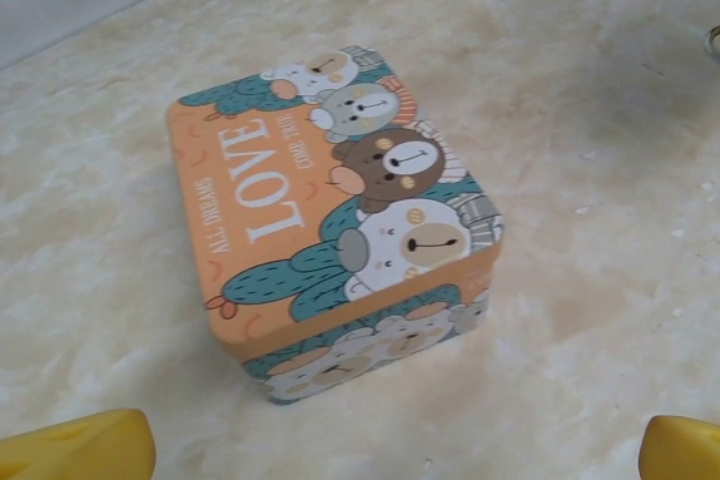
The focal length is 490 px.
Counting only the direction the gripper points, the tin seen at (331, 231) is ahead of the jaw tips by 5.1 inches.
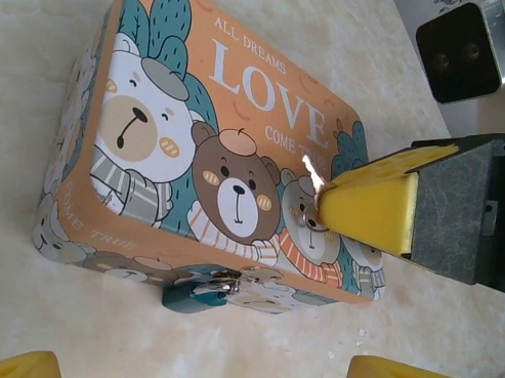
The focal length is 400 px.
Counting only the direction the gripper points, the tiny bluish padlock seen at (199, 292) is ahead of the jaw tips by 3.7 inches.
